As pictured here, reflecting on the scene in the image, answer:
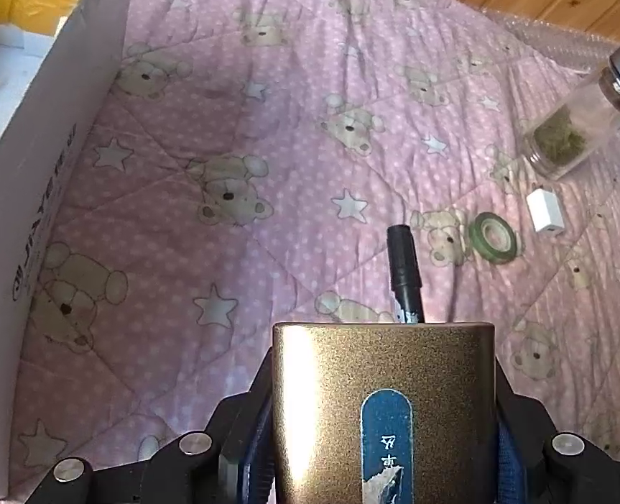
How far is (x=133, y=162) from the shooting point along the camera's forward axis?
28.2cm

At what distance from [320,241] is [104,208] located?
14.8 cm

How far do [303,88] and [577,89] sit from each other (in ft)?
0.976

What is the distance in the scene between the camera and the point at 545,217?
39.4cm

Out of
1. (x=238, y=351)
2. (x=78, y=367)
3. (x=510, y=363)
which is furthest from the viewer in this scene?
(x=510, y=363)

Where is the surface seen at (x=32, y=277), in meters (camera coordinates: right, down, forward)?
(-0.154, 0.014, 0.210)

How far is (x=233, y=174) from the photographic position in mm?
306

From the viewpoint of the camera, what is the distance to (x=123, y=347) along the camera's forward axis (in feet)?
0.758

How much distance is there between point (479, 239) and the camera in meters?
0.357

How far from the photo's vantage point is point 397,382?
0.085 metres

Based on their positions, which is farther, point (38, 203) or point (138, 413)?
point (138, 413)

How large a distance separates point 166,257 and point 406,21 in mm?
419

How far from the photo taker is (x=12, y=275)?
0.564ft

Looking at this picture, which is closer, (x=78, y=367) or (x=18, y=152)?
(x=18, y=152)

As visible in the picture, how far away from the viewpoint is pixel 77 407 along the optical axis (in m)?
0.207

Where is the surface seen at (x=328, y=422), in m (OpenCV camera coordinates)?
(0.003, 0.034, 0.085)

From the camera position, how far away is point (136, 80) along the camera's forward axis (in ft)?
1.019

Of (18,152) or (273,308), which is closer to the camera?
(18,152)

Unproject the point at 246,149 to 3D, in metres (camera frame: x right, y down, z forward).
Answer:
(-0.048, -0.075, 0.321)

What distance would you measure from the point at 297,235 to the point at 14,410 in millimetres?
214

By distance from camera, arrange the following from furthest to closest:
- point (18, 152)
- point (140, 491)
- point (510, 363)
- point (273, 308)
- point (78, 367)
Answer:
point (510, 363) > point (273, 308) > point (78, 367) > point (18, 152) > point (140, 491)

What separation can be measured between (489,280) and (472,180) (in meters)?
0.102
